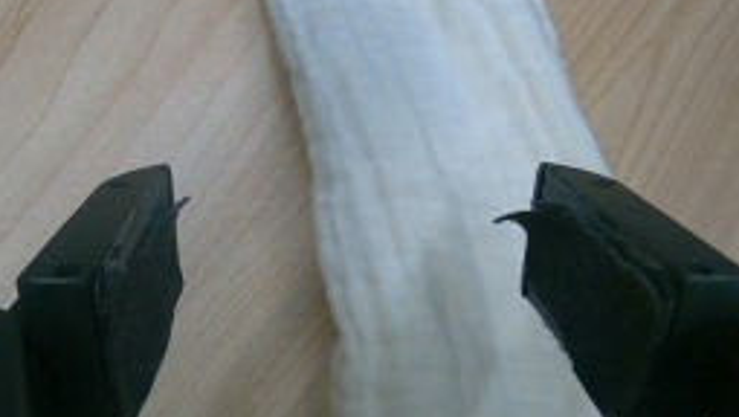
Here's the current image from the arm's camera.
In three-dimensional space, how far apart are the cloth at x=436, y=221 and the point at x=204, y=218?
[A] 3 centimeters
[B] 5 centimeters
[C] 2 centimeters
[D] 1 centimeter
=> B
Depth reading at the cloth at x=436, y=221?
[A] 67 centimeters
[B] 15 centimeters
[C] 31 centimeters
=> B
Of the point at x=589, y=328 and the point at x=723, y=192, which sits deeper in the scene?
[A] the point at x=589, y=328
[B] the point at x=723, y=192
=> B
I'd like to know the distance between the point at x=508, y=15 and the point at x=653, y=262.
[A] 11 centimeters
[B] 5 centimeters
[C] 2 centimeters
[D] 1 centimeter
=> A
